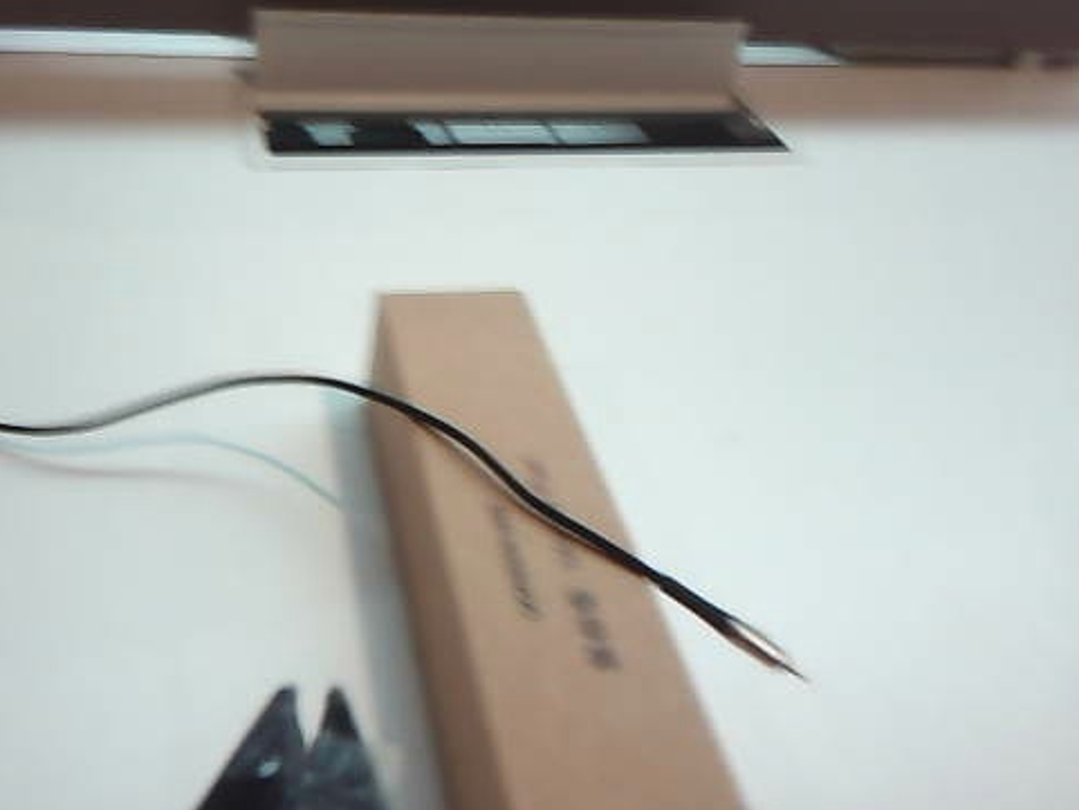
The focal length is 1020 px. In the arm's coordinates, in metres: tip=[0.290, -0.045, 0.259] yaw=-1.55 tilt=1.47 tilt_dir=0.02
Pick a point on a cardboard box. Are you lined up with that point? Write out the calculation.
Cardboard box: pixel (537, 562)
Where the gripper would land if lowered straight down: below the picture
Offset right in the picture ≈ 0.064 m
Offset up in the picture ≈ 0.172 m
Picture right, in the arm's axes = (cos(yaw), sin(yaw)) = (cos(-1.55), sin(-1.55)) = (0.021, -1.000)
Picture up, in the arm's axes = (-sin(yaw), cos(yaw)) = (1.000, 0.021)
Move = offset right · picture right + offset up · picture up = 0.064 · (0.021, -1.000) + 0.172 · (1.000, 0.021) = (0.173, -0.060) m
New position = tip + move = (0.290, -0.045) + (0.173, -0.060) = (0.463, -0.105) m
Length of the move = √(0.173² + (-0.060)²) = 0.183 m
Lined up (within 0.02 m)? 0.183 ≥ 0.02, so no
